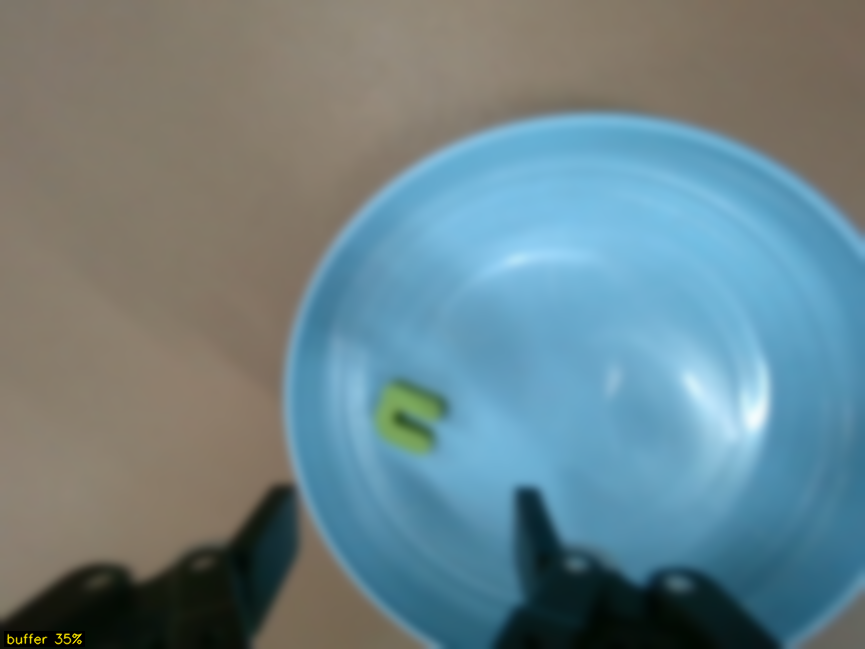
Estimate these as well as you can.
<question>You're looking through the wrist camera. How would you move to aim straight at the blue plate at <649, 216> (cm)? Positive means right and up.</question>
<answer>[7.9, 9.8]</answer>
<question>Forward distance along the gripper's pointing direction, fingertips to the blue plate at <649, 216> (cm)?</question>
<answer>1.3</answer>
